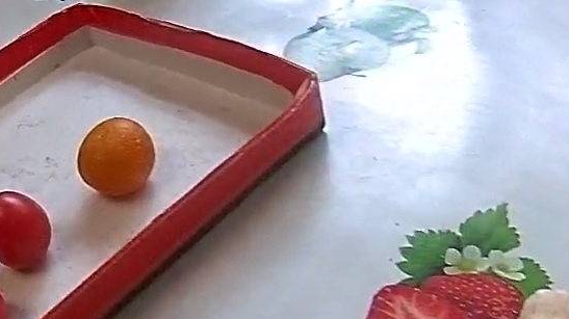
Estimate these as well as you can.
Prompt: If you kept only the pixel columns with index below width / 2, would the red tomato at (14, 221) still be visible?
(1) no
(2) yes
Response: 2

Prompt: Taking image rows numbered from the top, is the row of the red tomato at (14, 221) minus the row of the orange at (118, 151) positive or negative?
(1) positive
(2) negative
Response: 1

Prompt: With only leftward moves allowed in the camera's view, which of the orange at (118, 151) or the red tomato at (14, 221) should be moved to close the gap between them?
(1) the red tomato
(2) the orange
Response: 2

